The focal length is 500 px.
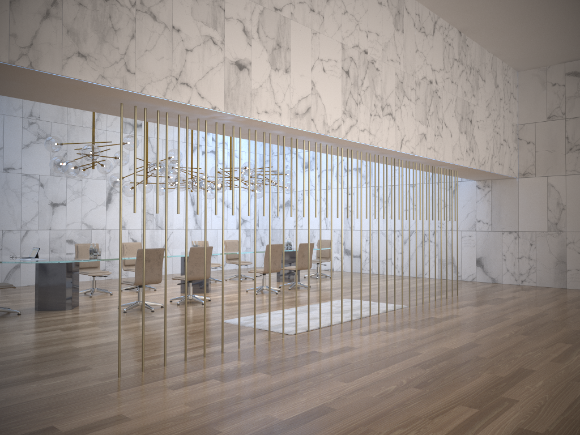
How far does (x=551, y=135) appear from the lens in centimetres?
1129

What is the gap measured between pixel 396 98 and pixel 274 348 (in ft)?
13.8

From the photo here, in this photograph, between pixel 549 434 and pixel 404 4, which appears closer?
pixel 549 434

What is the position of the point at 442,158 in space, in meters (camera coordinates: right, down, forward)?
(2.66, -1.02, 8.77)

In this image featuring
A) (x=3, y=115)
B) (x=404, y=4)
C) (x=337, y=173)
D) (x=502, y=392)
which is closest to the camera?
(x=502, y=392)

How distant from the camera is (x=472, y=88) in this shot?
9.79 m

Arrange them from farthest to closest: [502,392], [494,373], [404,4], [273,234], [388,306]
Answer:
1. [273,234]
2. [388,306]
3. [404,4]
4. [494,373]
5. [502,392]

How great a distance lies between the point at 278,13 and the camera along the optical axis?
5.67 m

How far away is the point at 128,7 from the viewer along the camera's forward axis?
14.0 feet

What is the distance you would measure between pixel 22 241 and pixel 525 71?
12.1 meters

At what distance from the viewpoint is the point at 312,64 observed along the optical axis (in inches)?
241

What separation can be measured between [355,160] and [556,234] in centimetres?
577

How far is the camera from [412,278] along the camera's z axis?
1302 centimetres

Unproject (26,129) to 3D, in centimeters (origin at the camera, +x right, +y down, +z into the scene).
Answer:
(-589, -197, 1122)

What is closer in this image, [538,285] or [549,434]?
[549,434]

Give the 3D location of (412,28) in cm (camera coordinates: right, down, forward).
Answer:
(194, -301, 799)

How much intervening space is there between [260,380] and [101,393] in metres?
1.31

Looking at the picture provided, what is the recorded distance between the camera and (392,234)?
14.0 metres

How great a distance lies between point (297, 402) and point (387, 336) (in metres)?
2.58

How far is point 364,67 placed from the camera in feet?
22.8

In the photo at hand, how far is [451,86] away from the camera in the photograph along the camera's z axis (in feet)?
29.8

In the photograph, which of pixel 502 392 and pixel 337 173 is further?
pixel 337 173

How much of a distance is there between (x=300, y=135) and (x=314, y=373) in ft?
9.88
